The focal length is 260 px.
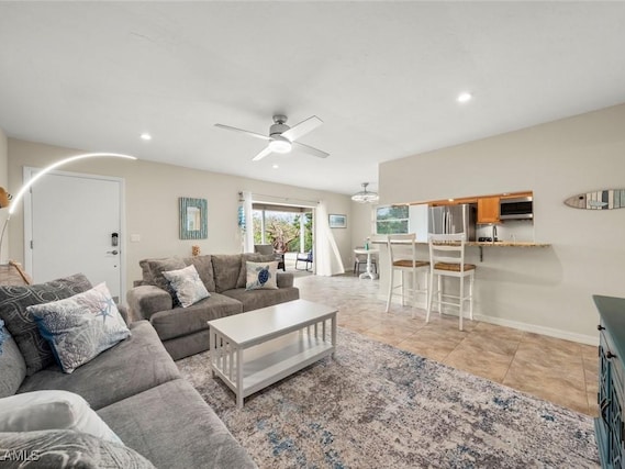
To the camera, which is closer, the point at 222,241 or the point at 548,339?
the point at 548,339

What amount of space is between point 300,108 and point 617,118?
3.08 meters

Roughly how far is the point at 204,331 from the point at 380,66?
2.74m

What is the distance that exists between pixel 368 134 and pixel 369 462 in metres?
3.06

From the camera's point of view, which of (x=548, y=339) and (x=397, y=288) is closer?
(x=548, y=339)

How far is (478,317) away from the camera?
3396mm

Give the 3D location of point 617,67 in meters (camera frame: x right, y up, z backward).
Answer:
(2.28, 1.24, -1.91)

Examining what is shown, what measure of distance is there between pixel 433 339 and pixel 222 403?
7.05 feet

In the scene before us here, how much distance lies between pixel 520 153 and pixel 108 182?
5523 mm

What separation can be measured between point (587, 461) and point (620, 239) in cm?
230

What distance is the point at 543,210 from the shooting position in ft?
9.62

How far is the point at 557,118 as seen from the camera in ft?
9.06

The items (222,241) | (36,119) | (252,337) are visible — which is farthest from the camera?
(222,241)

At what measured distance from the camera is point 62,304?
148cm

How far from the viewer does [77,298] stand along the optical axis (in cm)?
157

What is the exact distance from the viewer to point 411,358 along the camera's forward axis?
7.71 ft

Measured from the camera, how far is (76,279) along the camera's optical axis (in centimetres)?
183

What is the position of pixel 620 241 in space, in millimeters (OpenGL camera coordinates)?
(3010, -64, -2507)

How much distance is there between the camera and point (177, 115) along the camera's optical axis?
265 centimetres

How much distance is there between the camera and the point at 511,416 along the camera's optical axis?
1.62 m

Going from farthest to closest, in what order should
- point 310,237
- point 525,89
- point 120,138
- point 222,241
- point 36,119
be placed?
point 310,237
point 222,241
point 120,138
point 36,119
point 525,89

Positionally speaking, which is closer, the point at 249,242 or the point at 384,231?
the point at 249,242

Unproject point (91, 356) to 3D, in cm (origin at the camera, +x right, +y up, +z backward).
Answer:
(-122, -68, -146)
